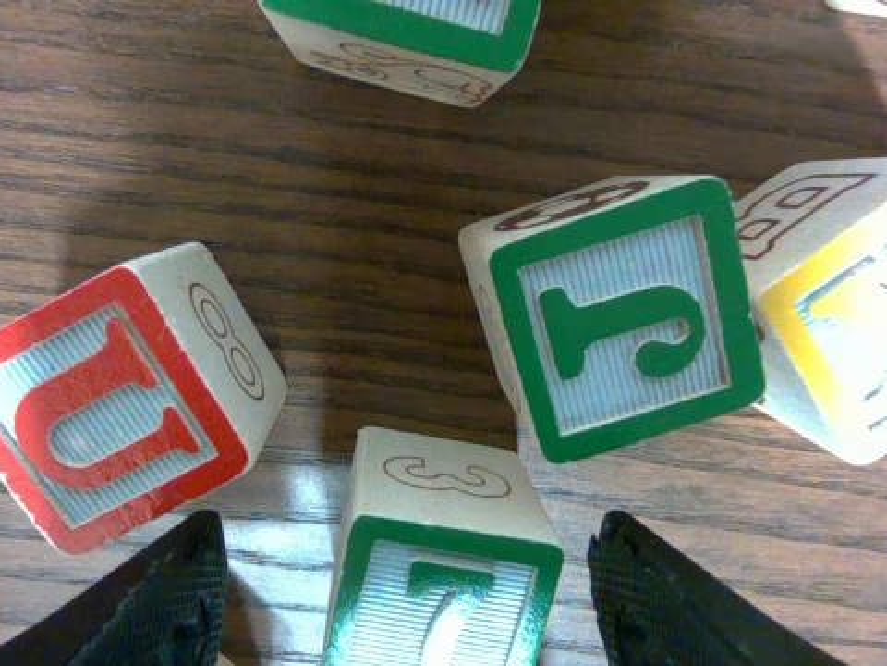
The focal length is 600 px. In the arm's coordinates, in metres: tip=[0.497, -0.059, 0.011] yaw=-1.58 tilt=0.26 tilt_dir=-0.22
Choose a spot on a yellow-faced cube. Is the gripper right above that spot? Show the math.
Yellow-faced cube: pixel (862, 230)
Going straight down, the gripper lands at: (397, 546)
Gap right in the image ≈ 0.055 m
Gap up in the image ≈ 0.052 m
Image right, in the arm's axes = (cos(yaw), sin(yaw)) = (cos(-1.58), sin(-1.58)) = (-0.009, -1.000)
Image up, in the arm's axes = (-sin(yaw), cos(yaw)) = (1.000, -0.009)
Move = gap right × image right + gap up × image up = 0.055 × (-0.009, -1.000) + 0.052 × (1.000, -0.009) = (0.052, -0.055) m
Target = tip + move = (0.497, -0.059) + (0.052, -0.055) = (0.549, -0.114) m
Length of the move = √(0.052² + (-0.055)²) = 0.076 m
Lined up (within 0.02 m)? 0.076 ≥ 0.02, so no
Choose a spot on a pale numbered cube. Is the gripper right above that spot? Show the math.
Pale numbered cube: pixel (113, 400)
Going straight down, the gripper lands at: (397, 546)
Gap right in the image ≈ -0.036 m
Gap up in the image ≈ 0.030 m
Image right, in the arm's axes = (cos(yaw), sin(yaw)) = (cos(-1.58), sin(-1.58)) = (-0.009, -1.000)
Image up, in the arm's axes = (-sin(yaw), cos(yaw)) = (1.000, -0.009)
Move = gap right × image right + gap up × image up = -0.036 × (-0.009, -1.000) + 0.030 × (1.000, -0.009) = (0.030, 0.036) m
Target = tip + move = (0.497, -0.059) + (0.030, 0.036) = (0.527, -0.023) m
Length of the move = √(0.030² + 0.036²) = 0.047 m
Lined up (within 0.02 m)? 0.047 ≥ 0.02, so no
